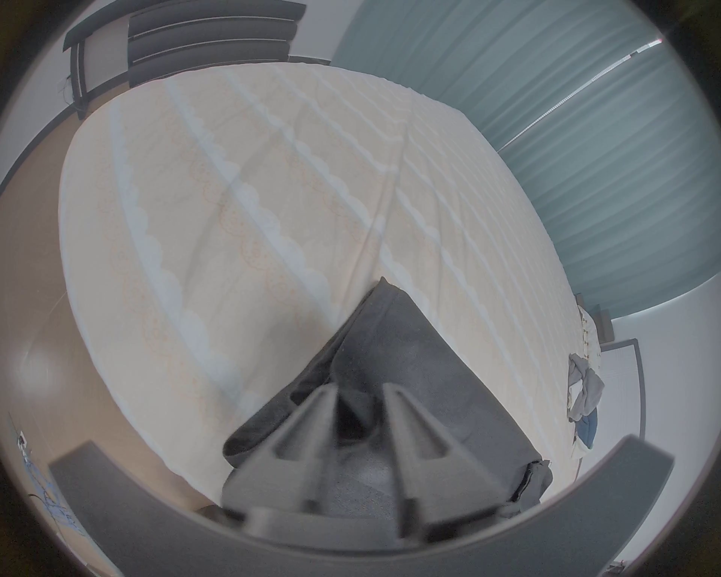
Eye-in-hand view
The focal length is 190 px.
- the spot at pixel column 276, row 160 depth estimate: 14.2 cm
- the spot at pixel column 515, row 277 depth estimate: 30.8 cm
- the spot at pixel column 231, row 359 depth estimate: 9.2 cm
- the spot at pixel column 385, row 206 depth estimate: 18.2 cm
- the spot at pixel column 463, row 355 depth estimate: 18.0 cm
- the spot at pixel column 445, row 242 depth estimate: 21.7 cm
